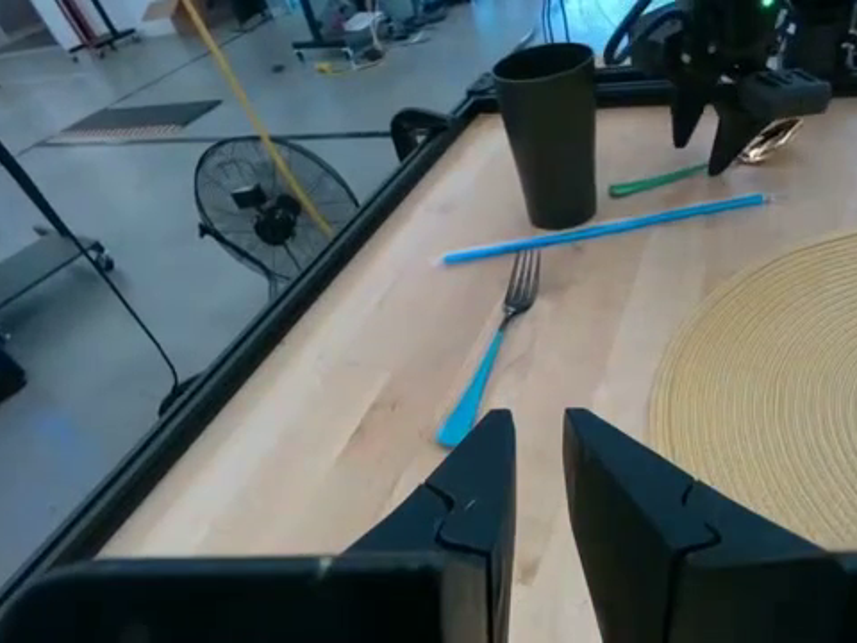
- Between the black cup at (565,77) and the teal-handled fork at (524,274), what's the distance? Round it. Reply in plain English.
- Straight-line distance, the black cup at (565,77) to the teal-handled fork at (524,274): 0.15 m.
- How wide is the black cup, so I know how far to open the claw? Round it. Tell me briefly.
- The black cup is approximately 0.06 m in width.
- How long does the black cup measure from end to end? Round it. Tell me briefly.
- The length of the black cup is about 0.14 m.
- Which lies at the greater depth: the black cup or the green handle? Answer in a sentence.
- Of the black cup and the green handle, the camera is farther from the green handle.
